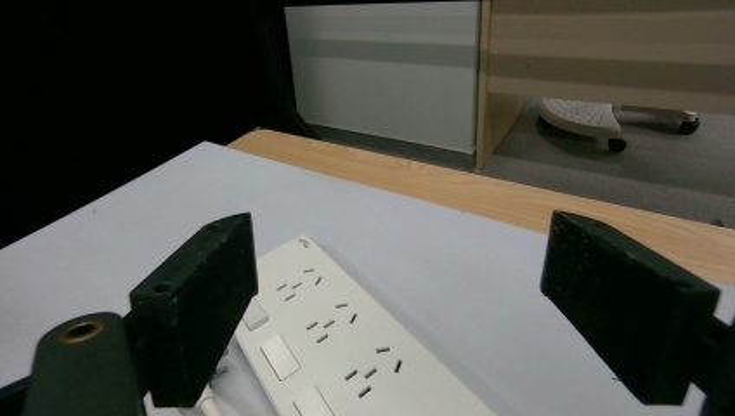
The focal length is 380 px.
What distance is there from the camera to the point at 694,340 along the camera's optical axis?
0.066 meters

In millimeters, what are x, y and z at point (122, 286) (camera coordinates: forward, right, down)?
(327, -214, 69)

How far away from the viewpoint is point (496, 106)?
4.940 ft

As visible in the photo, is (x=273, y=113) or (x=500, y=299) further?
(x=273, y=113)

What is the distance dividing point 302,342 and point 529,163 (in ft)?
4.866

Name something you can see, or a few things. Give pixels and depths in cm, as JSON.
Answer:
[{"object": "strip", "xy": [347, 356], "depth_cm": 21.9}]

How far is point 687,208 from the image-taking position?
3.918 ft

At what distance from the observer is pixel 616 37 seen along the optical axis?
42.95 inches

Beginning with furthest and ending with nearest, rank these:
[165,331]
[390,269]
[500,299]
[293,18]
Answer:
[293,18] → [390,269] → [500,299] → [165,331]

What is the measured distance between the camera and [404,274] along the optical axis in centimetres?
29.9

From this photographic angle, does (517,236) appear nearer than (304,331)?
No

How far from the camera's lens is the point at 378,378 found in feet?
0.674

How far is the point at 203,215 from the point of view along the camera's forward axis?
1.314 feet

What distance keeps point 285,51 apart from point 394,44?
0.429 meters

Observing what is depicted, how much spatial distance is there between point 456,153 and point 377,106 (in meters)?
0.384

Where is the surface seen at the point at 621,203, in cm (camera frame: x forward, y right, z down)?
(125.2, 85.2, -1.3)

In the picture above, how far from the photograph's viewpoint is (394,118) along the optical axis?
62.04 inches

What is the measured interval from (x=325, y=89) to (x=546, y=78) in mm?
881
